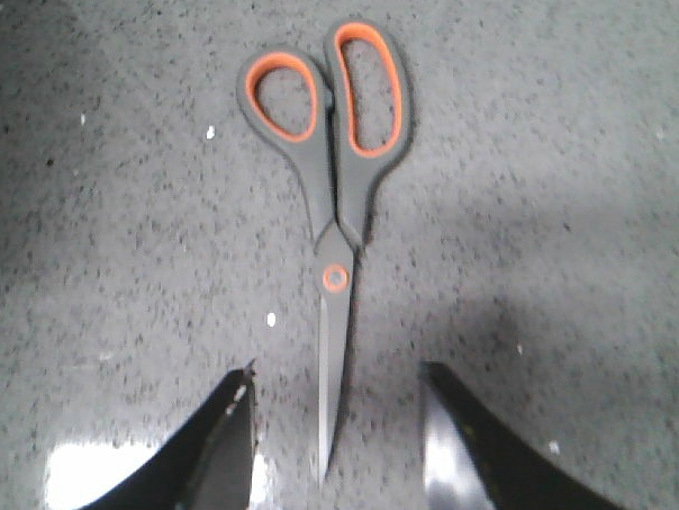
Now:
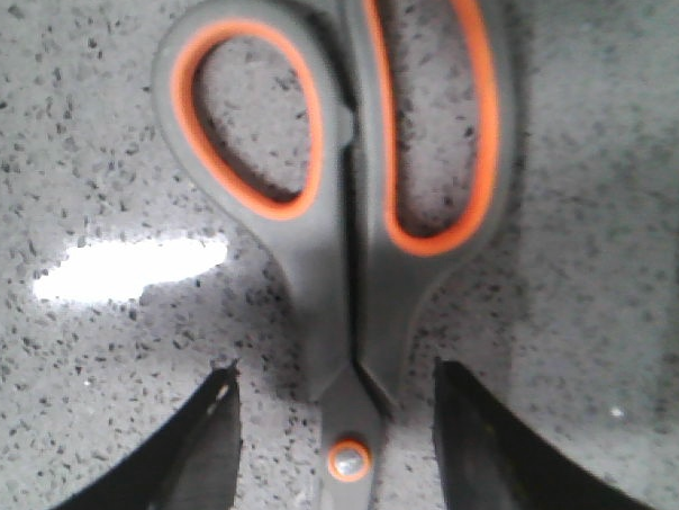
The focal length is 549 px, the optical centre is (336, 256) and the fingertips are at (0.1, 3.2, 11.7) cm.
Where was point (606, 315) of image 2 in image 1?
[476, 200]
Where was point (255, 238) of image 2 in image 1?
[283, 153]
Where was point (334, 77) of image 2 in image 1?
[322, 78]
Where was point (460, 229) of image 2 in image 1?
[388, 145]
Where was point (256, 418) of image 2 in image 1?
[282, 268]
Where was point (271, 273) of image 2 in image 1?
[291, 181]
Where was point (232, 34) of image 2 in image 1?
[274, 63]
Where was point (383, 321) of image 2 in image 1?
[351, 192]
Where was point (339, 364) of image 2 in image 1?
[328, 220]
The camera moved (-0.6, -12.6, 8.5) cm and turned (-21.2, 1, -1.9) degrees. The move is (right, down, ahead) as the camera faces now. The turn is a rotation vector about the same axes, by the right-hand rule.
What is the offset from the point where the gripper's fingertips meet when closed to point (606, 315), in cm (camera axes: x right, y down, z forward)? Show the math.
In image 1: (476, 200)
Lens distortion: small
Corrected for the turn = (476, 200) rotated by (21.2, -1, 1.9) degrees = (487, -18)
Shift in y = -18 - 315 = -333 px
Pixels from centre = -18 - 256 = -274 px
Depth = (focal length × move down - pixels from centre × move ahead) / shift = (549 × (-12.6) - (-274) × 8.5) / (-333) = (-6917.4 - (-2329)) / (-333) = -4588.4 / (-333) = 13.8 cm
Right of the camera = (x - centre x) × depth / focal length = (606 - 336) × 13.8 / 549 = 6.8 cm
Down from the camera = (y - centre y) × depth / focal length = (315 - 256) × 13.8 / 549 = 1.5 cm
Offset = (right, down, depth) - fingertips = (6.8, 1.5, 13.8) - (0.1, 3.2, 11.7) = (6.7, -1.7, 2.1) cm
Between the fingers? no
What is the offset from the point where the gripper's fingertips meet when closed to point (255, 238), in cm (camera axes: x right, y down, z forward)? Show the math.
In image 1: (283, 153)
Lens distortion: small
Corrected for the turn = (283, 153) rotated by (21.2, -1, 1.9) degrees = (272, -88)
Shift in y = -88 - 238 = -326 px
Pixels from centre = -88 - 256 = -344 px
Depth = (focal length × move down - pixels from centre × move ahead) / shift = (549 × (-12.6) - (-344) × 8.5) / (-326) = (-6917.4 - (-2924)) / (-326) = -3993.4 / (-326) = 12.2 cm
Right of the camera = (x - centre x) × depth / focal length = (255 - 336) × 12.2 / 549 = -1.8 cm
Down from the camera = (y - centre y) × depth / focal length = (238 - 256) × 12.2 / 549 = -0.4 cm
Offset = (right, down, depth) - fingertips = (-1.8, -0.4, 12.2) - (0.1, 3.2, 11.7) = (-1.9, -3.6, 0.5) cm
Between the fingers? no
